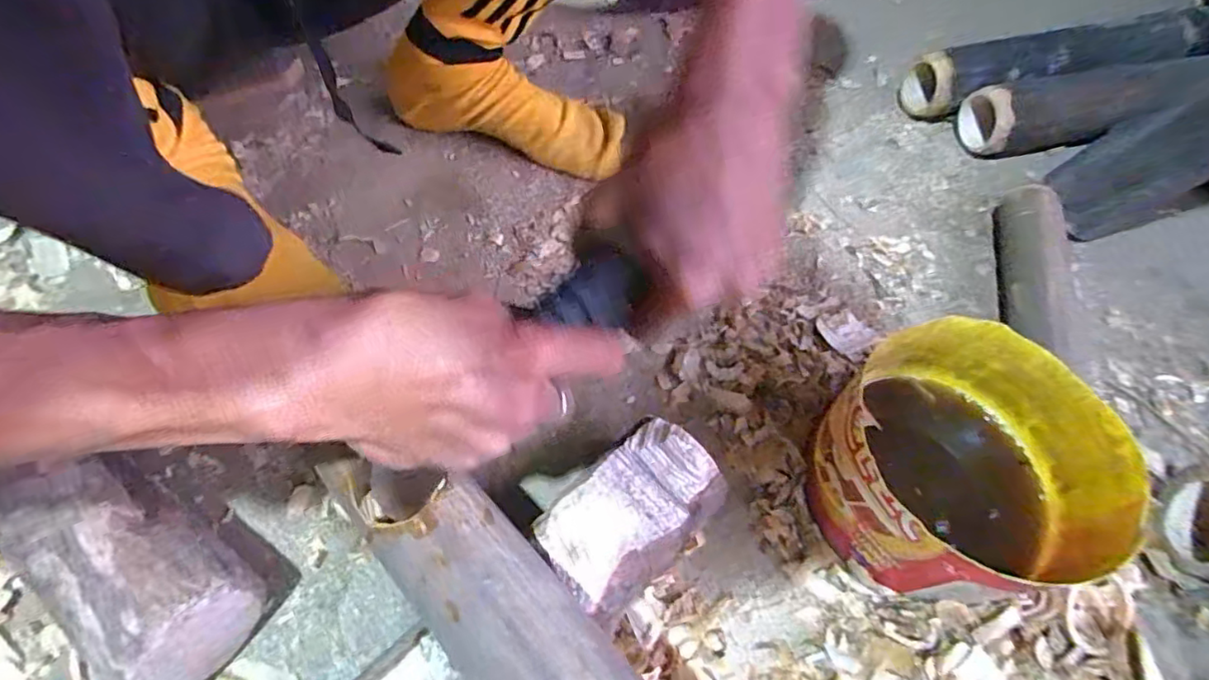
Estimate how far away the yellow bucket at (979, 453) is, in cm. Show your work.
Edges: (807, 479), (1151, 482)
Physical span ≈ 21.0 cm
Apparent span = √((1151 - 807)² + (482 - 479)²) = 344 px
Focal length ≈ 610 px
Distance = focal length × physical span / apparent span = 610 × 21.0 / 344 = 37.2 cm
